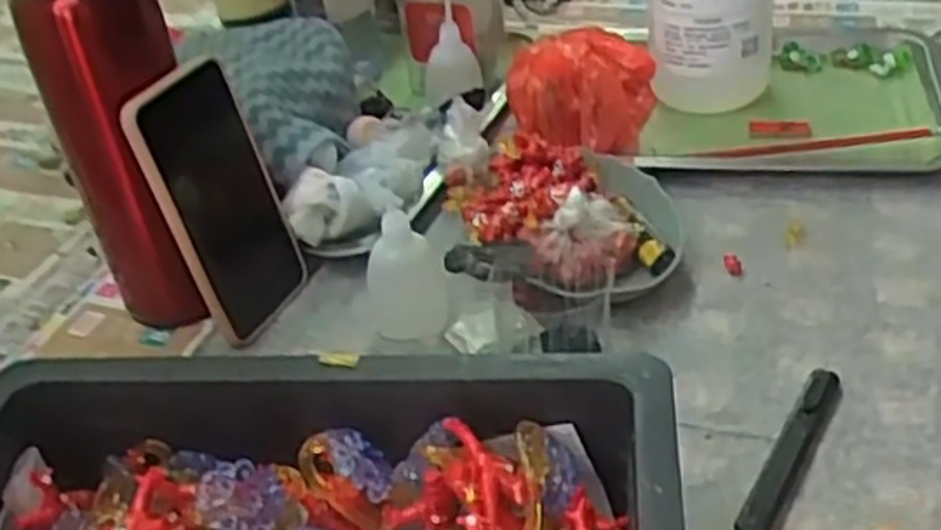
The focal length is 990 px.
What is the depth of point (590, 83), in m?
0.694
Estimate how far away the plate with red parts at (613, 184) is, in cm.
62.2
